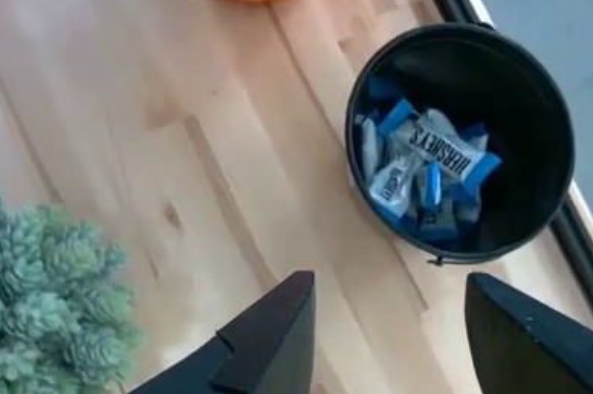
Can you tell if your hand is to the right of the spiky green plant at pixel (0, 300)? yes
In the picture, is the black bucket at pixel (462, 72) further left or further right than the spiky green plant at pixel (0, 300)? right
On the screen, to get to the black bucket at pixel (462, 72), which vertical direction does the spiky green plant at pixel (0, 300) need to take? up
